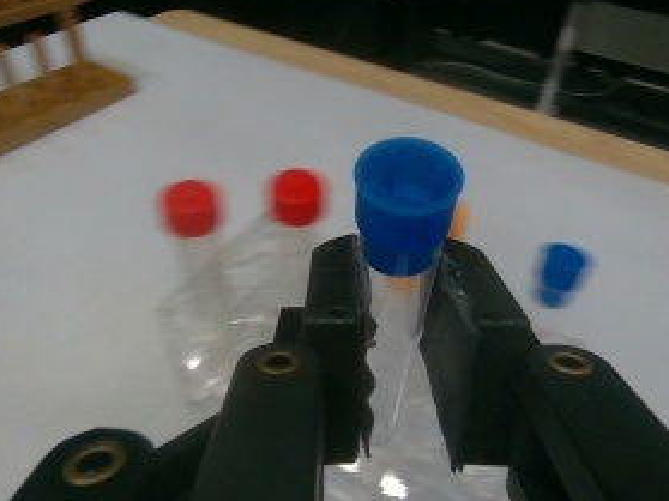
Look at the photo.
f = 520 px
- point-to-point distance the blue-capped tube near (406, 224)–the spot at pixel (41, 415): 25 cm.
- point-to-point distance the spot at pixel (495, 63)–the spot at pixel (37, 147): 197 cm.
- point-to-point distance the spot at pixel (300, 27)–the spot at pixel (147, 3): 47 cm.
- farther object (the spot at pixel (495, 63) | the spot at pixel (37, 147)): The spot at pixel (495, 63).
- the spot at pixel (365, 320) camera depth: 8 cm.
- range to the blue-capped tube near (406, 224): 7 cm.
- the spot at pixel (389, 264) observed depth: 8 cm.
